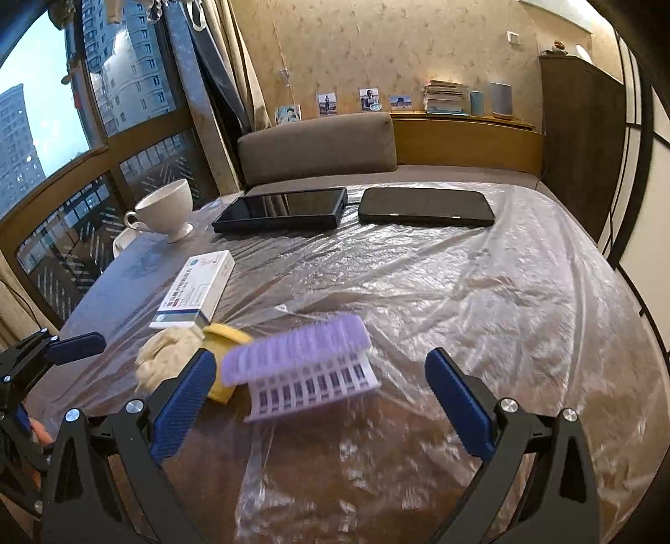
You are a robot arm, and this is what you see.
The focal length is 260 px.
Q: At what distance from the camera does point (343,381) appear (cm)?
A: That's 12.6 cm.
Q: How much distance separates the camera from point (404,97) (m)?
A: Approximately 1.208 m.
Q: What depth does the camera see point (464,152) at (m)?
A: Roughly 1.196 m.
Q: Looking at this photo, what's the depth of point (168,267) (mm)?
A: I'd say 270 mm.
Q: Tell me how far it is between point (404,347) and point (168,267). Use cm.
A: They're about 27.2 cm apart.
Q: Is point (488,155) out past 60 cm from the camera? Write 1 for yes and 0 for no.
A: 1
